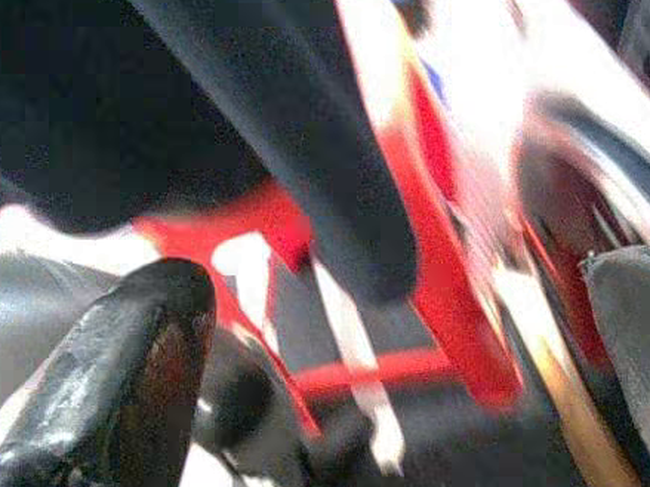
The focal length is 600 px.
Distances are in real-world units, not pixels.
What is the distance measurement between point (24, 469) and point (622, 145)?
0.330 metres

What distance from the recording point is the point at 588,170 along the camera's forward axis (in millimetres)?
367

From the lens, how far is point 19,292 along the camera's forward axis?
0.312 meters

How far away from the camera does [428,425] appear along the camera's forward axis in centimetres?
78.8

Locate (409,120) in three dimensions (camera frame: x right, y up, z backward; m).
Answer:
(0.072, 0.104, -0.516)

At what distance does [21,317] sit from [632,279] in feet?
0.979

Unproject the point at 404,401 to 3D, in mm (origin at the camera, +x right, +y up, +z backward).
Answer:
(110, -219, -814)

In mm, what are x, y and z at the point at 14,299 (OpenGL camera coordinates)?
(-157, -29, -311)

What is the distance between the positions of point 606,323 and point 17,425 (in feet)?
0.283

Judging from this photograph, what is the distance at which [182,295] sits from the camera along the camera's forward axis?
8.1 centimetres

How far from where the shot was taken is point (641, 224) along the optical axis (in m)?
0.323

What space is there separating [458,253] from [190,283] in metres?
0.488

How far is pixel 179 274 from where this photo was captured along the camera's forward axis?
0.287ft

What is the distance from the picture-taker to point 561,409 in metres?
0.691

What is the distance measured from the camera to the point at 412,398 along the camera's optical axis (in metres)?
0.811

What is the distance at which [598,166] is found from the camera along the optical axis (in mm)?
350
